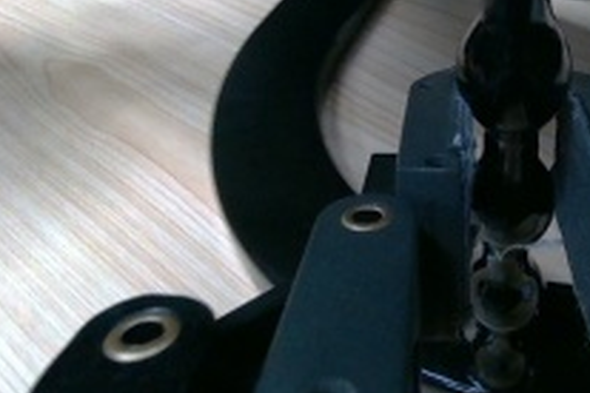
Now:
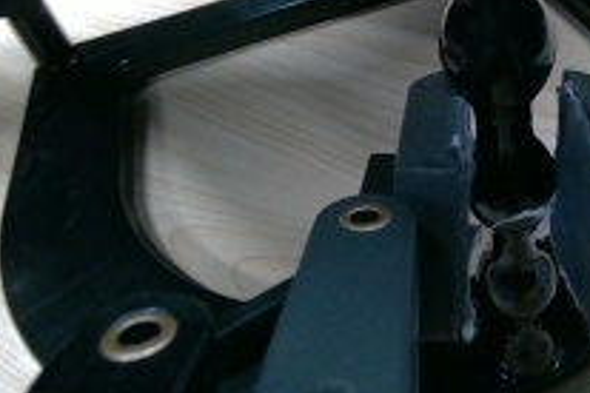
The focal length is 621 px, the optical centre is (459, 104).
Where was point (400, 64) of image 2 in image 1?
hidden
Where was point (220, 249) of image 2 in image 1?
hidden
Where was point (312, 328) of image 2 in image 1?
on the gripper
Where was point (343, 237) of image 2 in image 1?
on the gripper
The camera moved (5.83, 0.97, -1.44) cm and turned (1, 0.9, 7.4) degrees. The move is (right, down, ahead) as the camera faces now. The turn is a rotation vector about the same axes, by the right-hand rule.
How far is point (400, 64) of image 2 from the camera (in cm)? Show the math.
In image 1: hidden, so can't triangulate
Estimated depth ≈ 26.5 cm
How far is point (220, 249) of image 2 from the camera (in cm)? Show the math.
In image 1: hidden, so can't triangulate
Estimated depth ≈ 20.1 cm
